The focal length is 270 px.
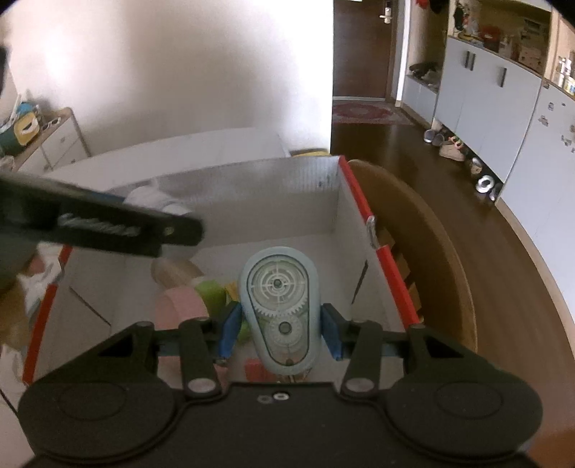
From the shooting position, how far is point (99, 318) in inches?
9.06

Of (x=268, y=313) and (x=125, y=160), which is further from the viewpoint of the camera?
(x=125, y=160)

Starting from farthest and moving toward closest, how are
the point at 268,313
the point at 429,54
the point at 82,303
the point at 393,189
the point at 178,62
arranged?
the point at 429,54, the point at 178,62, the point at 393,189, the point at 82,303, the point at 268,313

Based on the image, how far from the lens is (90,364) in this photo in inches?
2.12

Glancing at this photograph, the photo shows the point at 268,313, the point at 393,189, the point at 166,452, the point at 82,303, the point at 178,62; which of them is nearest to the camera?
the point at 166,452

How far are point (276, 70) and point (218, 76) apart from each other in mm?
214

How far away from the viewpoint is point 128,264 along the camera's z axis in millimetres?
304

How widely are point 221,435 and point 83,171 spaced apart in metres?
0.628

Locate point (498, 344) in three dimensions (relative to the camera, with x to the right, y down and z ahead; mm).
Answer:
(947, 401, 887)

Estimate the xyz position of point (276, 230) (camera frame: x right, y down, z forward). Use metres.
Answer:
(-0.015, -0.029, 0.298)

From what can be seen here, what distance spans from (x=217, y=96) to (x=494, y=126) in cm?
157.2

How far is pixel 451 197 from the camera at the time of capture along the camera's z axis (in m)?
1.456

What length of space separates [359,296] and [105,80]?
3.792 ft

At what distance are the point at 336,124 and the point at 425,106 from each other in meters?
0.807

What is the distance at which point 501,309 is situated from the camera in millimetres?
989

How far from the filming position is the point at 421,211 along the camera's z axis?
0.297m

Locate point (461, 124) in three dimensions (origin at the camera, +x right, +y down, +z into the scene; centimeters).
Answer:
(119.7, -91.7, 141.7)

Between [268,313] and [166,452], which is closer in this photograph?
[166,452]

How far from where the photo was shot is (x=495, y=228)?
129.8 cm

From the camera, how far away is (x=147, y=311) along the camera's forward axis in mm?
267

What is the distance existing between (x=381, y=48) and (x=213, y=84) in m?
1.882

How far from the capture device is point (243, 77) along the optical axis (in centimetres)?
81.5

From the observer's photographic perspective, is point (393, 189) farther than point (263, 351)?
Yes
